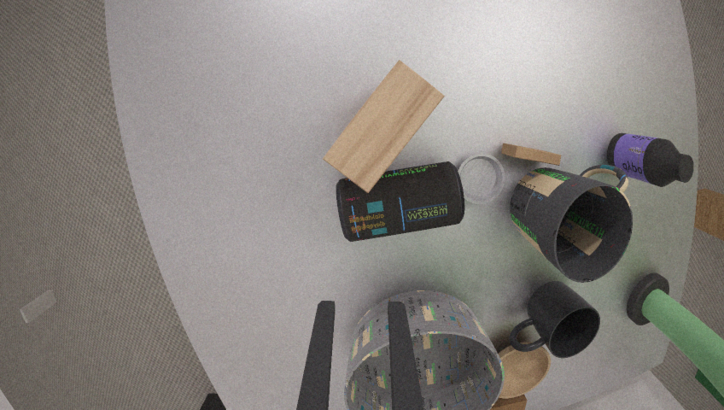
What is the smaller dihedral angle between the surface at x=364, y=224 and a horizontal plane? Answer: 15°
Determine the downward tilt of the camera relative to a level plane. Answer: 75°
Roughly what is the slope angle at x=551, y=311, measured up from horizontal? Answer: 89°
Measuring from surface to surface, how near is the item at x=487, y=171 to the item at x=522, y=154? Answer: 1cm
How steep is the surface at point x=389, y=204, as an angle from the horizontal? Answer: 13°
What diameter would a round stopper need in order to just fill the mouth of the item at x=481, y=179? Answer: 5cm
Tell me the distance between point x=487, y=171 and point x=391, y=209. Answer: 13cm
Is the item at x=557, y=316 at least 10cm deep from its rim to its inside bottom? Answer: nope
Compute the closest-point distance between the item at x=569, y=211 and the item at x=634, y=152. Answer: 4cm
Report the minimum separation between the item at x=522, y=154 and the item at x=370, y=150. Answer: 11cm
